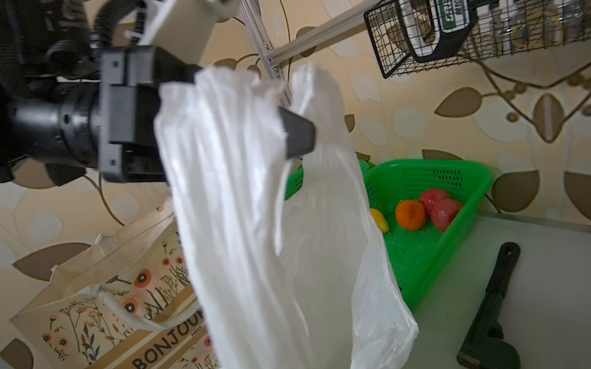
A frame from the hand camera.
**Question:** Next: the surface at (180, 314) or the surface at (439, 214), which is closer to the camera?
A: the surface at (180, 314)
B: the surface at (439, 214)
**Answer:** A

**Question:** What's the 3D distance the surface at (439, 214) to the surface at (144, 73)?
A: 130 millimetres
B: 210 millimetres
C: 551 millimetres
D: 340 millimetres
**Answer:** C

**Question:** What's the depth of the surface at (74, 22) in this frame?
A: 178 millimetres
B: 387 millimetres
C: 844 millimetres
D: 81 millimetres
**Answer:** A

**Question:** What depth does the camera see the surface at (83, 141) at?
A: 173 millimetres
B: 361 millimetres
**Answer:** A

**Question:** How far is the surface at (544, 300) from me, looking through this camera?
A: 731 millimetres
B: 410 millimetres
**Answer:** B

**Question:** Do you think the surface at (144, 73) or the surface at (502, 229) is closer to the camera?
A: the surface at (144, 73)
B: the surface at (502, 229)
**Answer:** A

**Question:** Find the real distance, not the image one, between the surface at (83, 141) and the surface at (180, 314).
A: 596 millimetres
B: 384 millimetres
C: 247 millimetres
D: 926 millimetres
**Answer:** B

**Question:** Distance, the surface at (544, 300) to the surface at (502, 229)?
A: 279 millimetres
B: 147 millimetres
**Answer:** B

